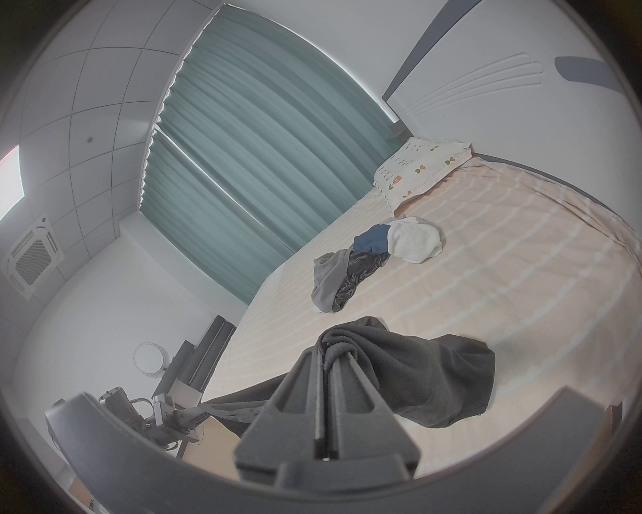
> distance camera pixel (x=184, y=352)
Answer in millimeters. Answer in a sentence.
The distance between the lens and pixel (x=184, y=352) is 1862 millimeters.
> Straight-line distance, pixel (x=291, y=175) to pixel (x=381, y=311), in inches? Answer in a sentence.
The distance from pixel (x=291, y=175) to pixel (x=381, y=311) is 61.6 inches.
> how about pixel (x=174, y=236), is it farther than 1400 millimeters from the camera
Yes
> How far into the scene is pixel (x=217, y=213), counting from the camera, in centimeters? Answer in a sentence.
Measured from the camera, pixel (x=217, y=213) is 198.6 centimeters away.
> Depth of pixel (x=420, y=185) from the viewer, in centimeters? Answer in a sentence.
Along the camera's viewing axis, pixel (x=420, y=185) is 60.6 centimeters out.
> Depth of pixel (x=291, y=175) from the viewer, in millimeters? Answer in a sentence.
The distance between the lens and pixel (x=291, y=175) is 1596 millimeters.
